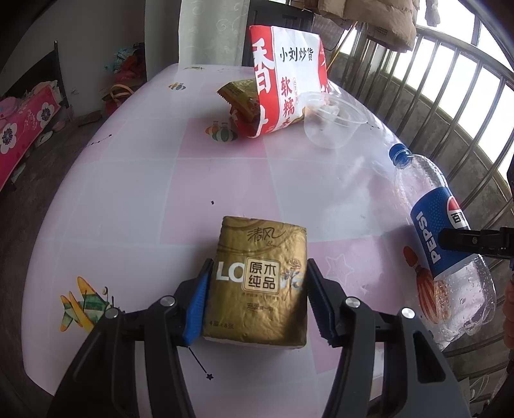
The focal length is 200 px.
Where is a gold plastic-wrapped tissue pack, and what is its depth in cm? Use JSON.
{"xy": [258, 283], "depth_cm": 9.3}
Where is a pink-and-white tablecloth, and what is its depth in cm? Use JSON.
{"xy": [135, 199], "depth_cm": 14.5}
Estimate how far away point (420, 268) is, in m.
0.144
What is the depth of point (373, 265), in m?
0.141
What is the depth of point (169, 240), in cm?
13.0
